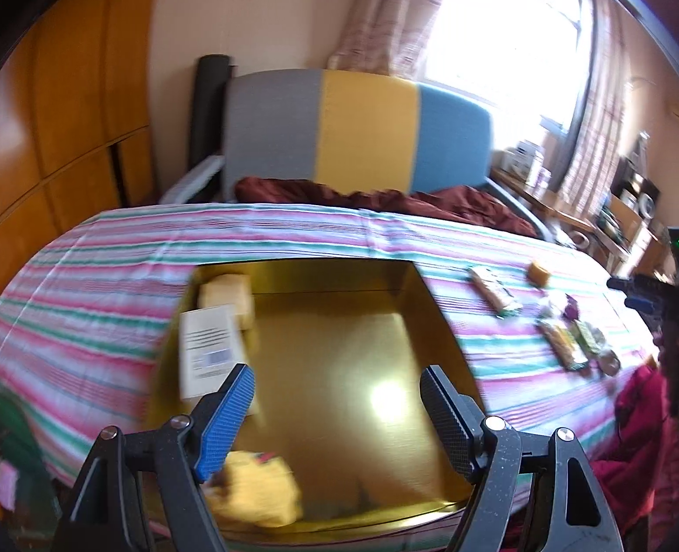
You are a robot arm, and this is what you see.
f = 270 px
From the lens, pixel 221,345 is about 0.206 m away.
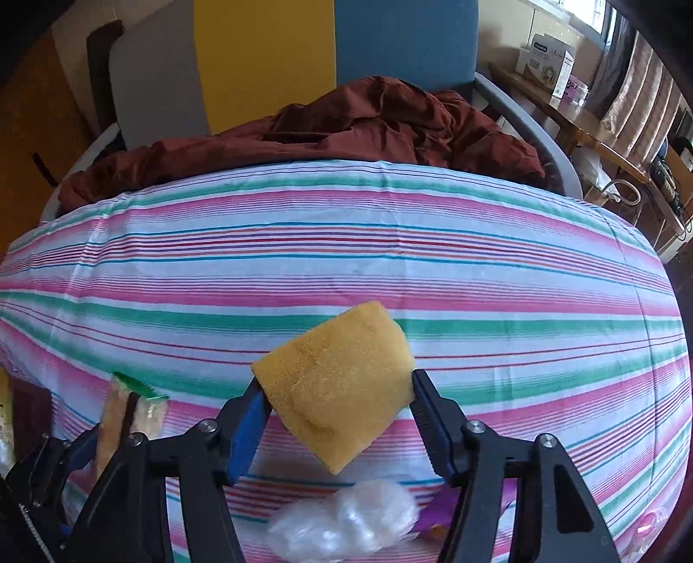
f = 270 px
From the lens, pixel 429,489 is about 0.123 m away.
